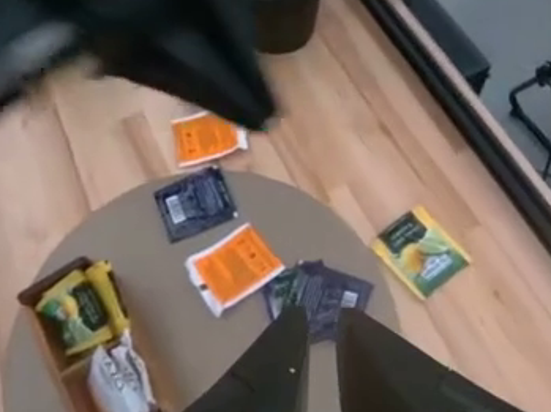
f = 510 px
> If the robot exchanged the positions of the yellow-green packet near (423,254) and the orange packet near (237,264), would the orange packet near (237,264) appear on the left or right of the yellow-green packet near (423,254)?
right
> Which is nearer the right edge of the frame, the yellow-green packet near (423,254) or the orange packet near (237,264)?
the yellow-green packet
